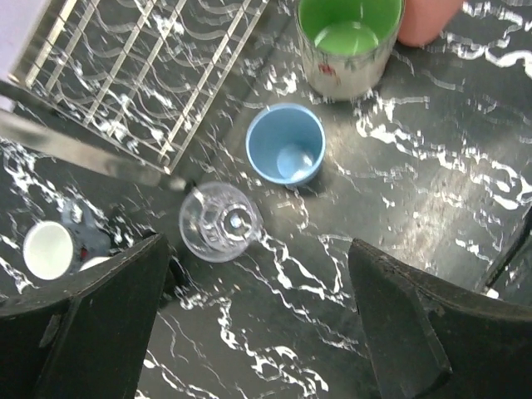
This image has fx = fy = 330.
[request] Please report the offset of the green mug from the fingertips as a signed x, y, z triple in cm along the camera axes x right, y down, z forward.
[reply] [11.4, -22.8, 26.2]
